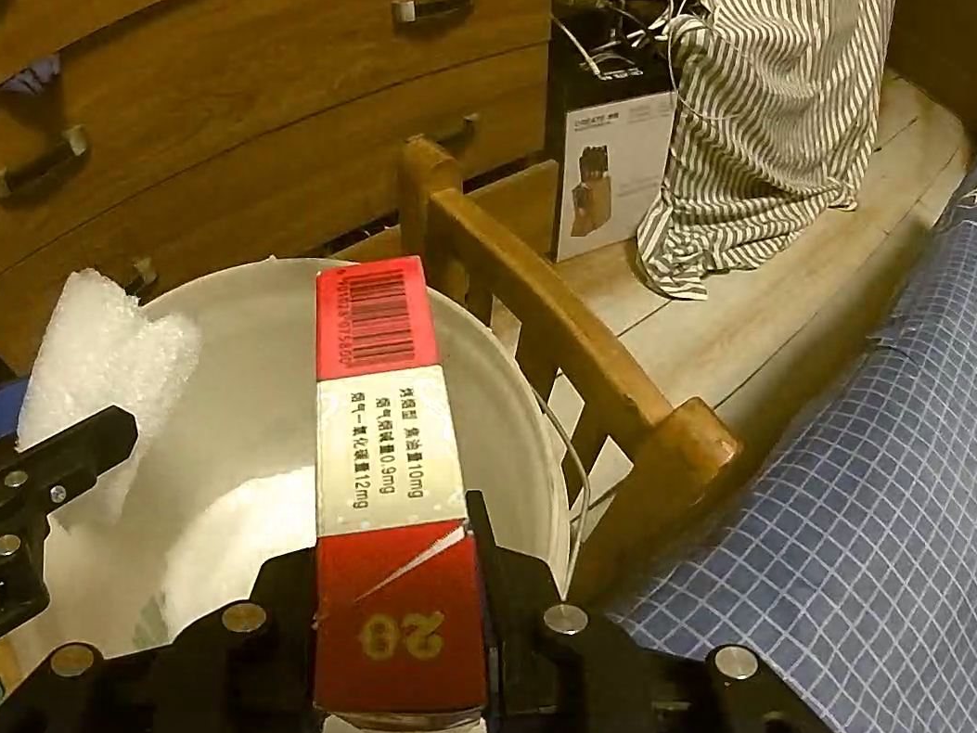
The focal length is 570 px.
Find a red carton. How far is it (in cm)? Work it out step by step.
Position in the image: (396, 501)
Opposite edges: (316, 494), (465, 494)
Size in the image = 465 - 316 = 149 px
Real size ≈ 2.5 cm
Distance = focal length × real size / size in the image = 570 × 2.5 / 149 = 9.6 cm
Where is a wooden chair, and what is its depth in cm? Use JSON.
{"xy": [555, 307], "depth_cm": 26.0}
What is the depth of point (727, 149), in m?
0.825
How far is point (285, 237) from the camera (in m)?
0.653
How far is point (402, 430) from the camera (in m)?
0.100
